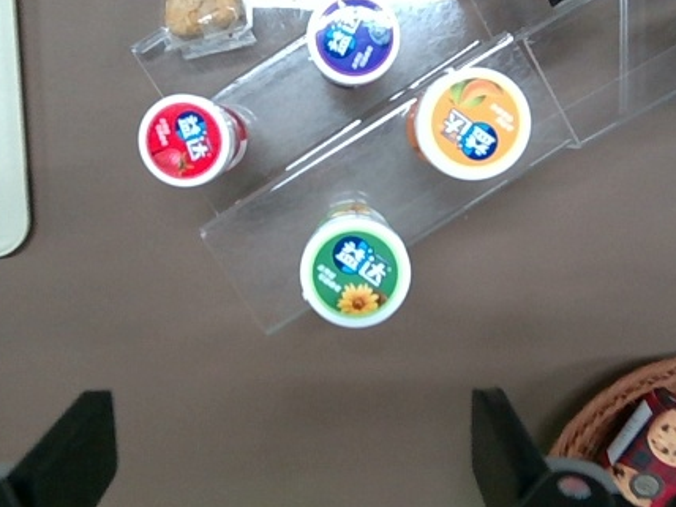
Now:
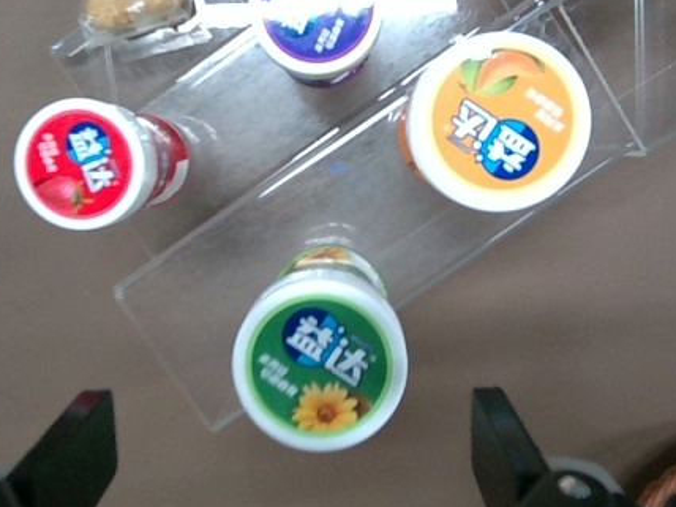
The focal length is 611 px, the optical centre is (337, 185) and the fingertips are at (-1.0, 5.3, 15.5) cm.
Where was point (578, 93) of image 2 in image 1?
[523, 108]
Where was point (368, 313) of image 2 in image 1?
[388, 241]
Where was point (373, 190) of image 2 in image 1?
[388, 165]
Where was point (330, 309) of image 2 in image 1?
[363, 237]
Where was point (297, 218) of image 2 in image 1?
[333, 184]
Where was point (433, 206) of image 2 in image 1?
[429, 178]
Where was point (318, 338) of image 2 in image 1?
[355, 255]
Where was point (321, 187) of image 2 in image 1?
[350, 162]
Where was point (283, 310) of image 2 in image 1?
[332, 238]
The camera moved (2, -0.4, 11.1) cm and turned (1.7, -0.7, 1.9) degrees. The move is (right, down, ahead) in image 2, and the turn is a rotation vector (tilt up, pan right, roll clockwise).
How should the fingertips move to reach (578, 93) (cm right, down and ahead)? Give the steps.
Match in image 1: (523, 108)
Lens distortion: small
Without the rotation = (523, 108) rotated by (-1.7, 0.7, -1.9) degrees = (528, 120)
Disparity in x = 528 − 578 = -50 px
Pixels from centre = 528 − 337 = 191 px
Depth = (focal length × move right − pixels from centre × move ahead) ÷ disparity = (611 × 2 − 191 × 11.1) ÷ (-50) = (1222 − 2120.1) ÷ (-50) = -898.1 ÷ (-50) = 18.0 cm
Right of the camera = (x − centre x) × depth ÷ focal length = (578 − 337) × 18.0 ÷ 611 = 7.1 cm
Down from the camera = (y − centre y) × depth ÷ focal length = (93 − 185) × 18.0 ÷ 611 = -2.7 cm
Offset = (right, down, depth) − fingertips = (7.1, -2.7, 18.0) − (-1.0, 5.3, 15.5) = (8.1, -8.0, 2.5) cm
Would the fingertips close on that exact spot? no
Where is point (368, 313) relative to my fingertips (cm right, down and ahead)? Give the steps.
Match in image 1: (388, 241)
Lens distortion: small
Without the rotation = (388, 241) rotated by (-1.7, 0.7, -1.9) degrees = (398, 258)
Disparity in y = 258 − 313 = -55 px
Pixels from centre = 258 − 185 = 73 px
Depth = (focal length × move down − pixels from centre × move ahead) ÷ disparity = (611 × (-0.4) − 73 × 11.1) ÷ (-55) = (-244.4 − 810.3) ÷ (-55) = -1054.7 ÷ (-55) = 19.2 cm
Right of the camera = (x − centre x) × depth ÷ focal length = (368 − 337) × 19.2 ÷ 611 = 1.0 cm
Down from the camera = (y − centre y) × depth ÷ focal length = (313 − 185) × 19.2 ÷ 611 = 4.0 cm
Offset = (right, down, depth) − fingertips = (1.0, 4.0, 19.2) − (-1.0, 5.3, 15.5) = (2.0, -1.3, 3.7) cm
Would the fingertips close on that exact spot? no
